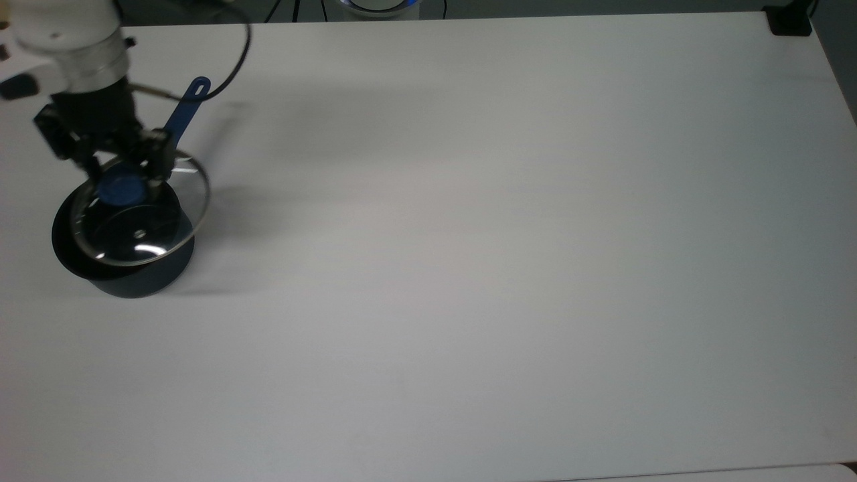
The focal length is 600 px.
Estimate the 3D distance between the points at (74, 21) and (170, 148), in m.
0.174
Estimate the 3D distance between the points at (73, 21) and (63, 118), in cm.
11.7
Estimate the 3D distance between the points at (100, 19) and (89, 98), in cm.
8.1
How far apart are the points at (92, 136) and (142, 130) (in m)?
0.053
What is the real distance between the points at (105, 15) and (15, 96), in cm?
10.8
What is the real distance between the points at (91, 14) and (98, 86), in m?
0.068
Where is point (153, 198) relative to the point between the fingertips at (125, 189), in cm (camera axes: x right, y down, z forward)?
3.6, 1.2, -0.5
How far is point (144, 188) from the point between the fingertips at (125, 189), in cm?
4.3
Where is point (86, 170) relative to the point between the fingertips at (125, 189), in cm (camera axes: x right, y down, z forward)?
-2.8, -1.8, -3.3
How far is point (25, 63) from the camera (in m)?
0.512
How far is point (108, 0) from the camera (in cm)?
52.8
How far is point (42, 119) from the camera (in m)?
0.625
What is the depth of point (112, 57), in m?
0.548
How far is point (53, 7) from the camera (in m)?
0.484
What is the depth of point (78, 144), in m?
0.637
